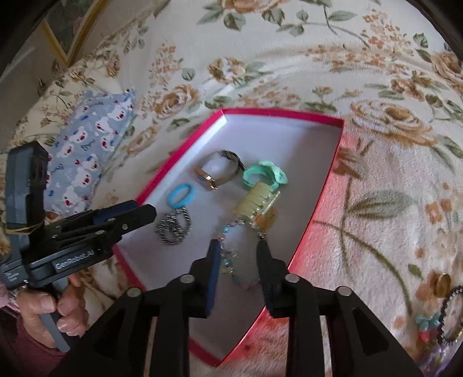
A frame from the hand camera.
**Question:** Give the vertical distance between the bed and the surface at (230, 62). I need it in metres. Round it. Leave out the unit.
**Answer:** 0.07

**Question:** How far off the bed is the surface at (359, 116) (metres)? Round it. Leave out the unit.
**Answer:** 0.00

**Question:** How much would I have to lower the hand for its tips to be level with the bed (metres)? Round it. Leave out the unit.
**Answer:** 0.04

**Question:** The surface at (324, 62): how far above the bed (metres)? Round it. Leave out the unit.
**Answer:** 0.02

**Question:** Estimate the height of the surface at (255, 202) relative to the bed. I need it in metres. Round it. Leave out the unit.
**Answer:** 0.03

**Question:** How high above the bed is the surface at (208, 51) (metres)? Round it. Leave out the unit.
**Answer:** 0.12

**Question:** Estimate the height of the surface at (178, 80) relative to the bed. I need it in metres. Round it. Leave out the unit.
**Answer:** 0.08

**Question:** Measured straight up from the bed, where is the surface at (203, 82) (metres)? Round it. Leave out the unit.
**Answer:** 0.04

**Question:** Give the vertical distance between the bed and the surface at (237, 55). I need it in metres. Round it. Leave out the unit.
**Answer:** 0.08

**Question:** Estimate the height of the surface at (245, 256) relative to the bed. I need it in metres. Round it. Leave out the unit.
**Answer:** 0.00

